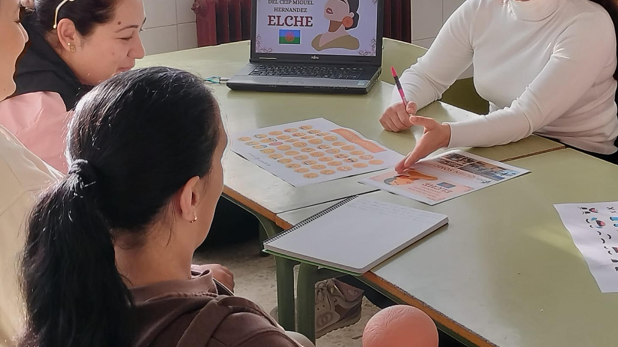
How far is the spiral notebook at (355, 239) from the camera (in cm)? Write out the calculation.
Edge pixels: (264, 249), (447, 217)
Actual size ≈ 36.5 cm
Apparent size = √((447 - 264)² + (249 - 217)²) = 186 px
Focal length ≈ 910 px
Distance from the camera = focal length · actual size / apparent size = 910 · 36.5 / 186 = 178.6 cm
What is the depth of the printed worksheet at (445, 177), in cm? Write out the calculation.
Edge pixels: (360, 181), (529, 171)
Actual size ≈ 39.0 cm
Apparent size = √((529 - 360)² + (181 - 171)²) = 169 px
Distance from the camera = focal length · actual size / apparent size = 910 · 39.0 / 169 = 210.0 cm
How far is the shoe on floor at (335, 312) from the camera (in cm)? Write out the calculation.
Edge pixels: (331, 278), (331, 332)
Actual size ≈ 15.0 cm
Apparent size = 332 - 278 = 54 px
Distance from the camera = focal length · actual size / apparent size = 910 · 15.0 / 54 = 252.8 cm
